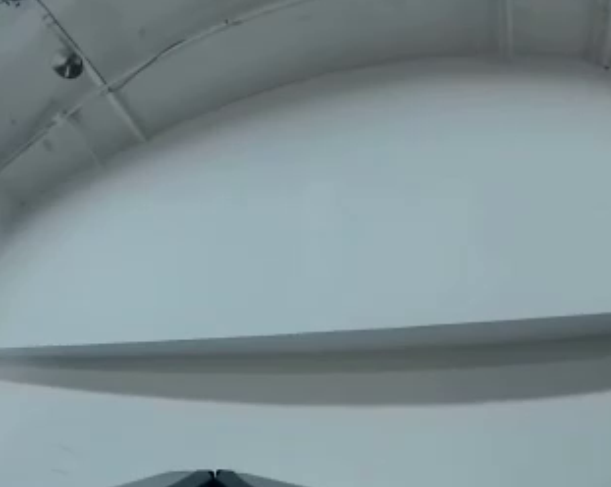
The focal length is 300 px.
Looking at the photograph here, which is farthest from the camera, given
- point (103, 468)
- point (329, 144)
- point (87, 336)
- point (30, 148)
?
point (30, 148)

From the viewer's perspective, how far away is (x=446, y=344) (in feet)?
2.525

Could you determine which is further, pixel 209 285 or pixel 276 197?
pixel 276 197

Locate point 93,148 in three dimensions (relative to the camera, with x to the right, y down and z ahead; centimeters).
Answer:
(-147.7, -79.8, 186.2)

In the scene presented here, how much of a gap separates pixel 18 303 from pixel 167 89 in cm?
156.3

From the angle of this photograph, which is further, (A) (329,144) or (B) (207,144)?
(B) (207,144)

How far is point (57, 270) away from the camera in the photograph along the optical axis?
119.7 centimetres

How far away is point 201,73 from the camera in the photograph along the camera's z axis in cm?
167.2

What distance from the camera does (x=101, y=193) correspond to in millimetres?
1584

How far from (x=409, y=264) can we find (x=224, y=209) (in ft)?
2.234

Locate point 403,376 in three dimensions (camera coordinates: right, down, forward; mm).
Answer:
(281, 339, 763)

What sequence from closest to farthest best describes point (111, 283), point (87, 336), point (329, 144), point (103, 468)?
1. point (103, 468)
2. point (87, 336)
3. point (111, 283)
4. point (329, 144)

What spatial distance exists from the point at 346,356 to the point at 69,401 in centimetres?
112.7

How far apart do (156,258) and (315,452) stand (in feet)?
2.865

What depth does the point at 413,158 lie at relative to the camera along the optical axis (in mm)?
1093

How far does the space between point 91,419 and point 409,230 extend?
4.204ft

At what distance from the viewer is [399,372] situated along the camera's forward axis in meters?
0.772

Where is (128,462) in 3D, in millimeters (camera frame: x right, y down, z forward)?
(-549, 698, 664)

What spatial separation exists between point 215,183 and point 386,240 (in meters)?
0.757

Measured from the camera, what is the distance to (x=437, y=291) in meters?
0.739

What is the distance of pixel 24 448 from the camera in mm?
700

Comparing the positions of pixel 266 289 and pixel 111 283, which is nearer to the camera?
pixel 266 289

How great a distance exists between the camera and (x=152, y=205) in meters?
1.299
